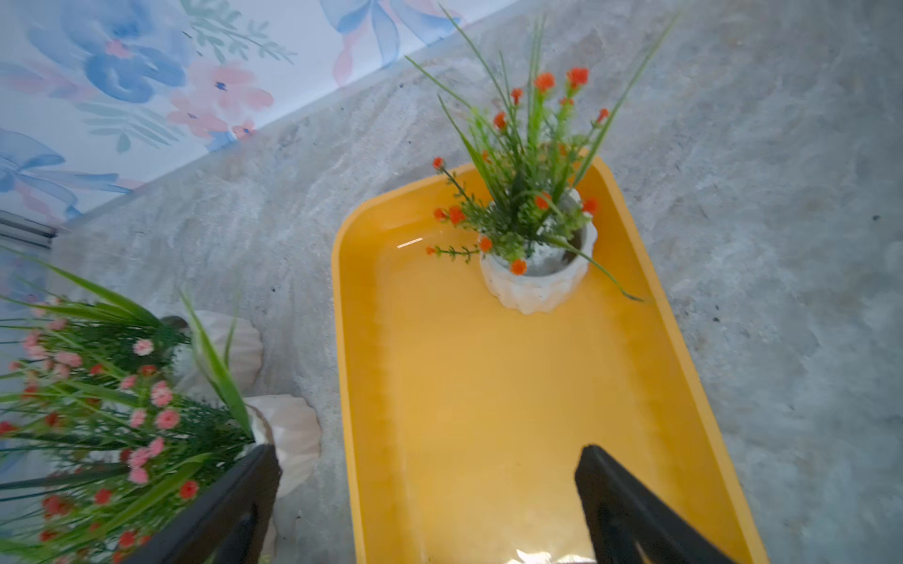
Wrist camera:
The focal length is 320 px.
side shift to align with the storage box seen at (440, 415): 0.6 cm right
forward reach from fingertips to the storage box: 15.4 cm
